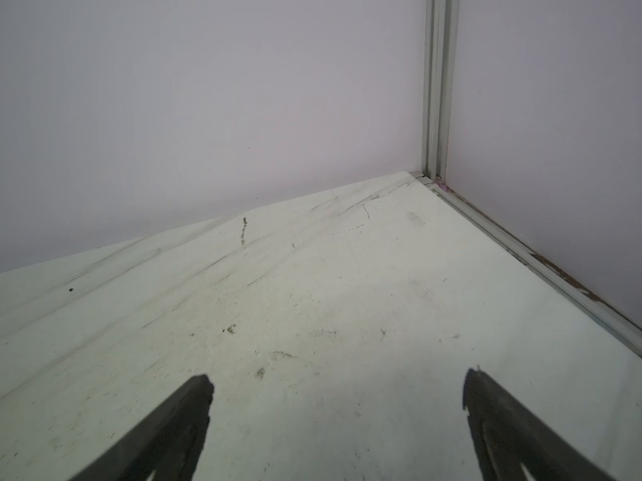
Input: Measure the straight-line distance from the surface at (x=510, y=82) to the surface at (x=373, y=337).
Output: 31.4 cm.
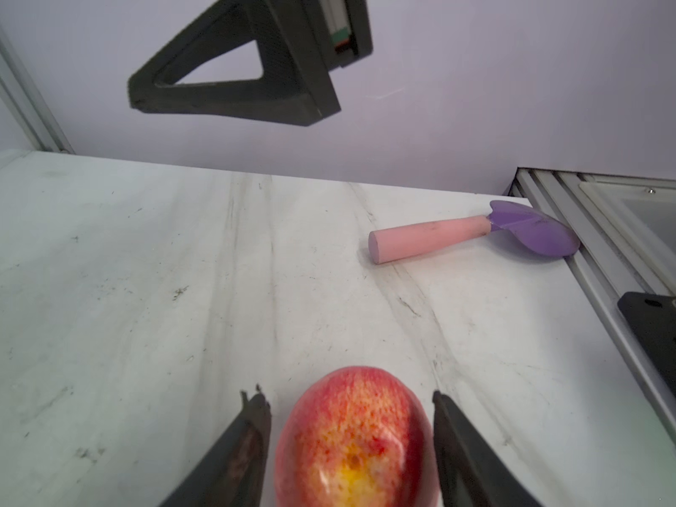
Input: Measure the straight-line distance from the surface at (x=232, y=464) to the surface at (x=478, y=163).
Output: 40.3 cm.
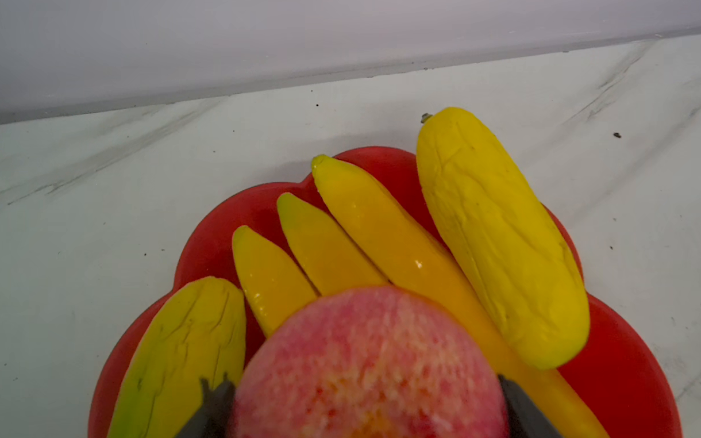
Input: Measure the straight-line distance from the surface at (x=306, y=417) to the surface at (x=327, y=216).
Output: 14.7 cm.
